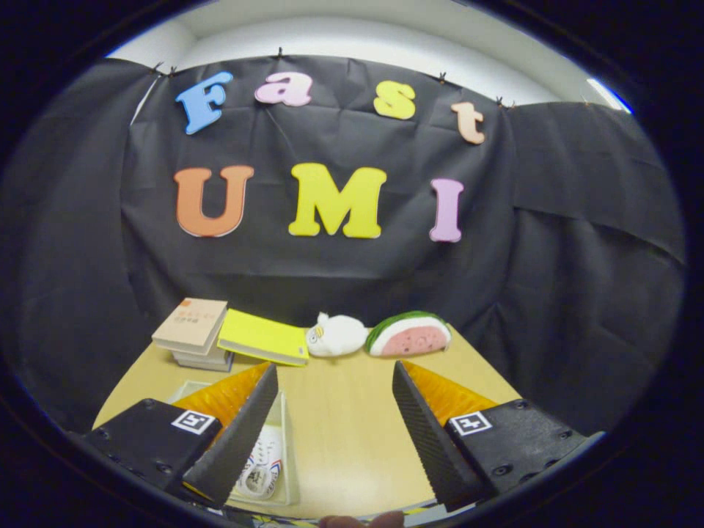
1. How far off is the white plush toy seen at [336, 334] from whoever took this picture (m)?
0.654 m
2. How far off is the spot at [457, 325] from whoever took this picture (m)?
1.070 m
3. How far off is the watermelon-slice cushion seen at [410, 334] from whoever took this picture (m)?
0.671 m
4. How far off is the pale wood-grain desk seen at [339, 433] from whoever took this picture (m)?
0.374 m
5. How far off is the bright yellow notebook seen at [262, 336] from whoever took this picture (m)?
0.590 m
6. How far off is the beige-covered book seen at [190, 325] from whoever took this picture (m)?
0.507 m
